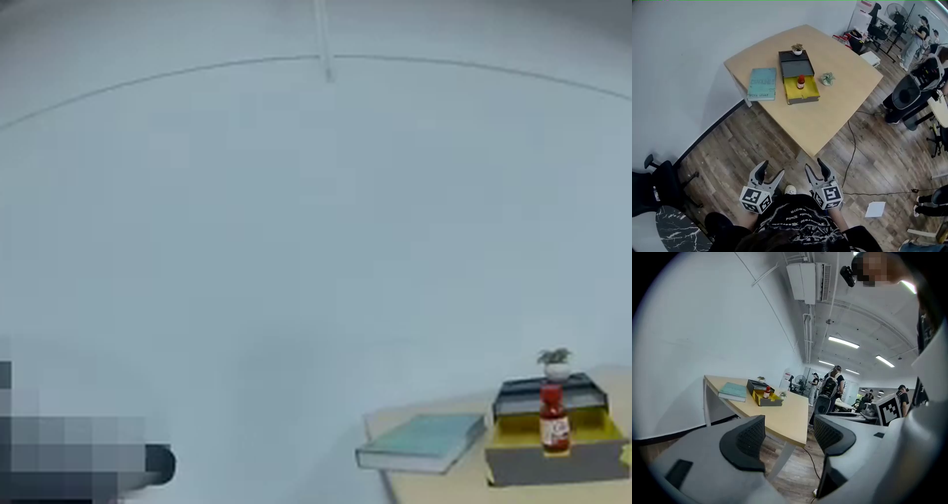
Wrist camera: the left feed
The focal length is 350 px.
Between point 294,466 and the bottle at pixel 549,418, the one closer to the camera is the bottle at pixel 549,418.
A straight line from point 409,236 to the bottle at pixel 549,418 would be eighty-nine centimetres long.
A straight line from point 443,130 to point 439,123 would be four centimetres long.
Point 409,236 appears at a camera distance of one hundred twenty-four centimetres.
